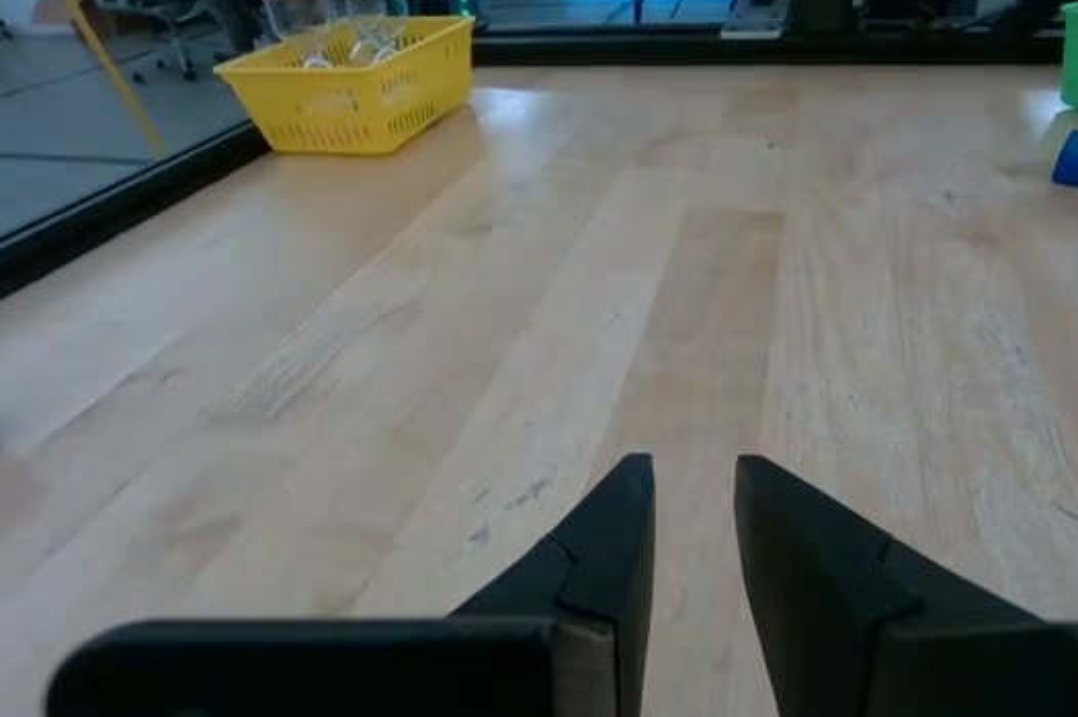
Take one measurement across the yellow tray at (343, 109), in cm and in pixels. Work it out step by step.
True size ≈ 15.4 cm
Opposite edges: (241, 99), (469, 79)
Apparent size = √((469 - 241)² + (99 - 79)²) = 229 px
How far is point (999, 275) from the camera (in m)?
0.27
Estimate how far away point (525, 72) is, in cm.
57.6
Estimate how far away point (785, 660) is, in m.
0.08
